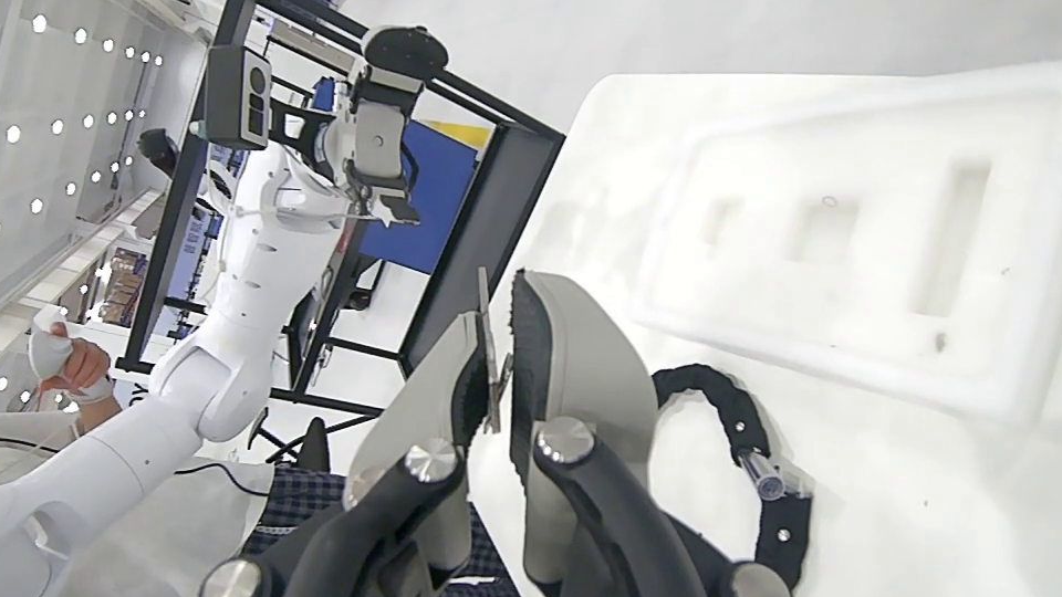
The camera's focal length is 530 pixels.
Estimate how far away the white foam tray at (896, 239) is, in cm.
35.6
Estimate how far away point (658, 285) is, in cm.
49.5
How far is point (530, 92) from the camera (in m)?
2.244
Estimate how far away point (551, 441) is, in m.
0.085
